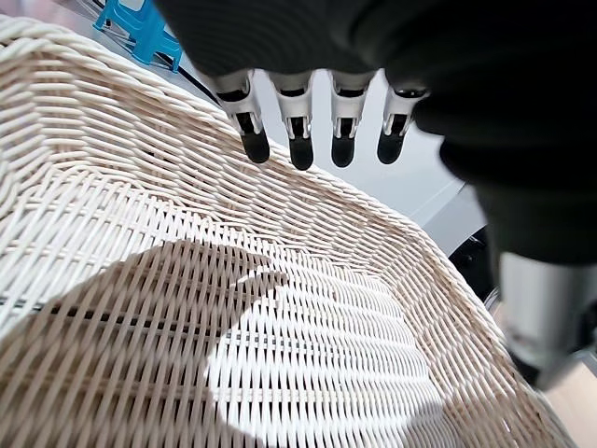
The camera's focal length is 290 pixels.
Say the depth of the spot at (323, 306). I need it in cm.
25.5cm
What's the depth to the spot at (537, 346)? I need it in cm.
8.1cm
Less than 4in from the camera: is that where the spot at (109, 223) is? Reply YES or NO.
NO
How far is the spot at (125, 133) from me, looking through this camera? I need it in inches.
7.4in
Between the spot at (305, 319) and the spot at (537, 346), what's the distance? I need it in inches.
6.7in
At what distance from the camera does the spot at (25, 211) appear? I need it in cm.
15.6cm
